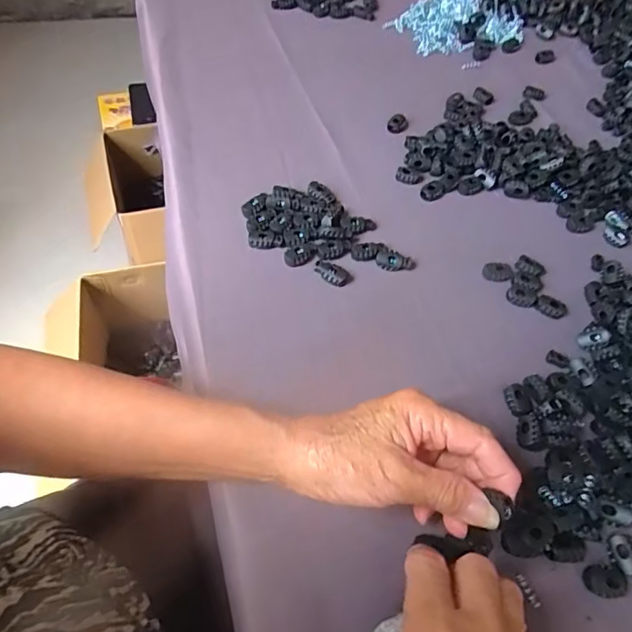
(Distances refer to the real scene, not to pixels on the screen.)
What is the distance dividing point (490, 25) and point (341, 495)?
0.633m

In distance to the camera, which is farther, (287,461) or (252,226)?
(252,226)

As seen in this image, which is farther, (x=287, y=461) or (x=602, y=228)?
(x=602, y=228)

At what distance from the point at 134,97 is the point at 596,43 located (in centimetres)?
93.9

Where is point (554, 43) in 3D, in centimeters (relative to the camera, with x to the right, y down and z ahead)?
(30.4, -34.7, 63.9)

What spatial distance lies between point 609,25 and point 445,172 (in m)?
0.393

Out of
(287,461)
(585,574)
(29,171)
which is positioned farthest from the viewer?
(29,171)

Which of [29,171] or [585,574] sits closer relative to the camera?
[585,574]

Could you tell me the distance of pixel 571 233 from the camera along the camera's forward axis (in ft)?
1.511

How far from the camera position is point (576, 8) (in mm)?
656

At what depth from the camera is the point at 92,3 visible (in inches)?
62.26

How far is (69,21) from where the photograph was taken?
157.2 centimetres

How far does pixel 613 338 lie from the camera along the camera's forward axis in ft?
1.274

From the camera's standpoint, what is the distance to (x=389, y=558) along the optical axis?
0.291 meters

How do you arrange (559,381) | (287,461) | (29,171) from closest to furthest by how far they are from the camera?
(287,461) < (559,381) < (29,171)

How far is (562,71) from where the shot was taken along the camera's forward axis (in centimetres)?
61.0

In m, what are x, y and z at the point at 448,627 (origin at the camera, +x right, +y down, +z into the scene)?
(0.055, 0.130, 0.209)

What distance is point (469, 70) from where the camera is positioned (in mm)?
592

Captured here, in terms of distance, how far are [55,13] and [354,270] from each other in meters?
1.712

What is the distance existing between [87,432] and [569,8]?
0.752m

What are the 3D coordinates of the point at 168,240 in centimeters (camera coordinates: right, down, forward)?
(-12.8, -6.6, 43.8)

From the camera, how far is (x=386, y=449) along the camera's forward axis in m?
0.268

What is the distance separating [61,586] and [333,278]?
27.1cm
